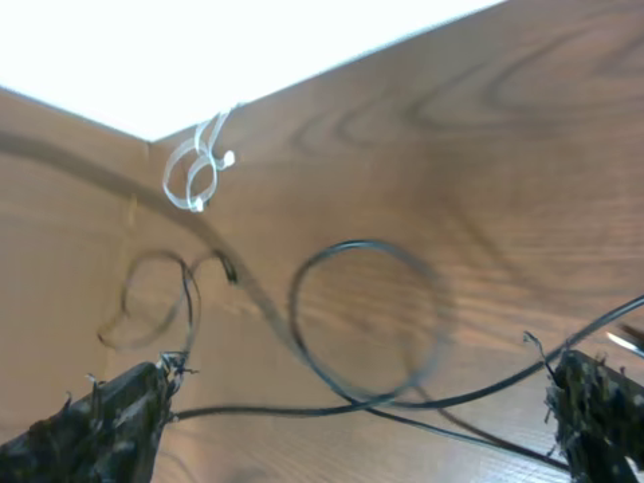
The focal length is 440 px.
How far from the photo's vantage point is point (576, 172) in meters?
0.350

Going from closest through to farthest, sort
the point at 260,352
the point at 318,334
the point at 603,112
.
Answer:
1. the point at 603,112
2. the point at 318,334
3. the point at 260,352

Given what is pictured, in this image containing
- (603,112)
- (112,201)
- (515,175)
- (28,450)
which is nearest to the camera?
(28,450)

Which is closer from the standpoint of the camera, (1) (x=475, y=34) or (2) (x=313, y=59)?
(1) (x=475, y=34)

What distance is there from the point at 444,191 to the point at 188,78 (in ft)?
1.557

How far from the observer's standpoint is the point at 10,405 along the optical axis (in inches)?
32.38

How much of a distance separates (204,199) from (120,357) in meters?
0.380

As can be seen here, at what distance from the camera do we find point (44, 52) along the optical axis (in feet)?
2.261

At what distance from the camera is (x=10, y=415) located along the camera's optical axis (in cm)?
82.3

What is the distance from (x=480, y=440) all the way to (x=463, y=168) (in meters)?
0.251

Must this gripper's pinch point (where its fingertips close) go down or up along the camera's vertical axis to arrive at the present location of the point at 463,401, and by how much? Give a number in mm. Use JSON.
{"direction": "down", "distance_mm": 109}

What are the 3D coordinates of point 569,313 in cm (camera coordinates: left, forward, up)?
(-19.7, 33.3, -5.7)

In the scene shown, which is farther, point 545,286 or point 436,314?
point 436,314

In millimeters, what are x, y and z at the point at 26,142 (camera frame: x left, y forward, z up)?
(552, 841, 185)

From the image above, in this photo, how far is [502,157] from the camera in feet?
1.309

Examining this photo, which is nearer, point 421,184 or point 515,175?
point 515,175

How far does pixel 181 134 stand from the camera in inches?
35.07

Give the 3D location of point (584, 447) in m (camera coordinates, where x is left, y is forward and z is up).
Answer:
(-0.051, 0.081, -0.040)

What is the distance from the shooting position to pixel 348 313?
49.5 centimetres

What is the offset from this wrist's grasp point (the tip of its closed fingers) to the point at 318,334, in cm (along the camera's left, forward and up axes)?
(0.8, 42.5, -7.7)

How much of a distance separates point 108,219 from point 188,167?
0.789ft

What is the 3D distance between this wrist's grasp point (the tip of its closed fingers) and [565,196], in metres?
0.334

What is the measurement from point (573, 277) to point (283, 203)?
387 millimetres

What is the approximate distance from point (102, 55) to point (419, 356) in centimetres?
62.6

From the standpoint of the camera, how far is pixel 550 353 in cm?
33.7

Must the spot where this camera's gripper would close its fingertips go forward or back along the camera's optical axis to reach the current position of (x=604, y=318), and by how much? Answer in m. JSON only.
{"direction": "forward", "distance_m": 0.221}

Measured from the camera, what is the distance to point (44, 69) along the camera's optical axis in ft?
2.425
